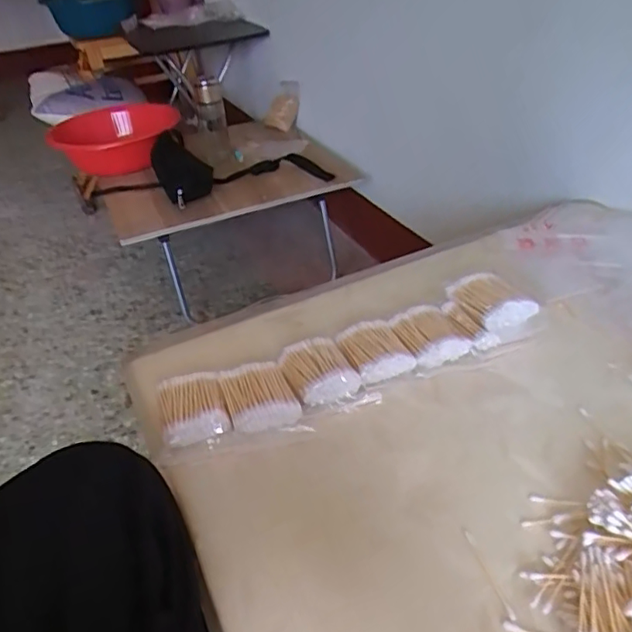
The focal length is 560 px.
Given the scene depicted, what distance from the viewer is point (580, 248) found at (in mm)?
701

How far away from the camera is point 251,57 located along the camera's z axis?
1.812 meters

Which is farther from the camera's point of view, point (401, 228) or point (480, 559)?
point (401, 228)

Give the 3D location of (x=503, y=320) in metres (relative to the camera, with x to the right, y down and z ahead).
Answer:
(0.186, 0.004, 0.558)

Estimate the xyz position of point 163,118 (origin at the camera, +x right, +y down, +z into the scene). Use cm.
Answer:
(-42.8, -55.7, 158.1)

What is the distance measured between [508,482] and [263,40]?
5.427ft

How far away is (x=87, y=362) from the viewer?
1.341 meters

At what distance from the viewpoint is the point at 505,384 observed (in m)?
0.547

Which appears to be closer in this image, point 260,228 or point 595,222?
point 595,222

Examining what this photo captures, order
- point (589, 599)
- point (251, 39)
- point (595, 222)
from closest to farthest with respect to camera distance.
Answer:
point (589, 599)
point (595, 222)
point (251, 39)

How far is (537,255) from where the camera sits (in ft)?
2.285

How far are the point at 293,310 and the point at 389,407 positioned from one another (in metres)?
0.197

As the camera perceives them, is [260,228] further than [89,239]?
No

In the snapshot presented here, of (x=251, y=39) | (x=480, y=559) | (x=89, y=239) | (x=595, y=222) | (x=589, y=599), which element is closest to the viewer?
(x=589, y=599)

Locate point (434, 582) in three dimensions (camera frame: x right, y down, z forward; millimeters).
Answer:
(86, 192, 404)

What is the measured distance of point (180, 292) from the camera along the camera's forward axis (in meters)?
1.455

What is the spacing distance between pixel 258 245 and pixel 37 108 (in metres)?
0.780

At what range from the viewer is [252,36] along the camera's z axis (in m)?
1.718

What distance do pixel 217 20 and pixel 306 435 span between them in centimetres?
165.8

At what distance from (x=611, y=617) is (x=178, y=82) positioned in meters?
2.290

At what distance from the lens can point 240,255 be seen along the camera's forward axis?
155.4cm

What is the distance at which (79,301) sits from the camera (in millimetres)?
1529

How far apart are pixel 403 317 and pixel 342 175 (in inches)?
32.35
